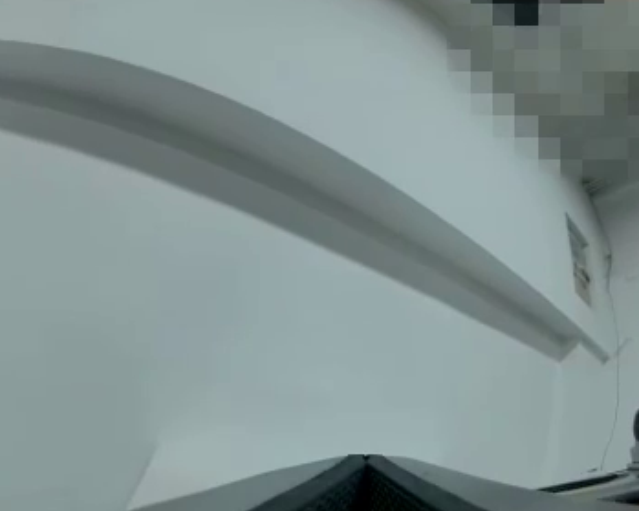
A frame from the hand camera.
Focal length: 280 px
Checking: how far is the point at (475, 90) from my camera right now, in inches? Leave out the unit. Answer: 49.6
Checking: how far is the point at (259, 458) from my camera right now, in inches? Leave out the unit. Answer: 20.1
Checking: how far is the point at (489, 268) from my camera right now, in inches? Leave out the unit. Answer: 34.7
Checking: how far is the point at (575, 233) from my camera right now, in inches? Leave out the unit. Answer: 55.2
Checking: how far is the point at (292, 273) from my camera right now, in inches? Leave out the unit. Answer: 27.7
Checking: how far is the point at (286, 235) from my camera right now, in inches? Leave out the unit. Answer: 29.0
